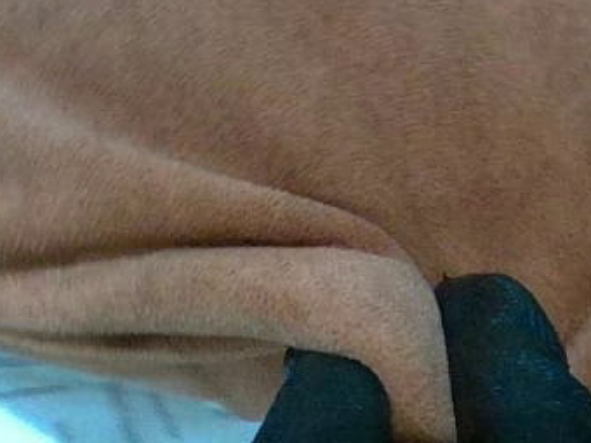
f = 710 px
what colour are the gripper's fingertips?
they're black.

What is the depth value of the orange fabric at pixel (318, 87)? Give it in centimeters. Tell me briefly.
Close to 8.9 cm.

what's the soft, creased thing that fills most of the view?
it's a piece of brownish-orange fabric.

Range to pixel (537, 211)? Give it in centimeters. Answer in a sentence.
It's about 9.5 cm away.

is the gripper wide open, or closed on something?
it looks closed on a fold of the material between its fingers.

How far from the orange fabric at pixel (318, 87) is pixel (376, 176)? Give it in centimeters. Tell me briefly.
Straight line: 1.3 cm.

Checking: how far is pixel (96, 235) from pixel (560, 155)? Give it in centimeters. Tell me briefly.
Approximately 6.2 cm.

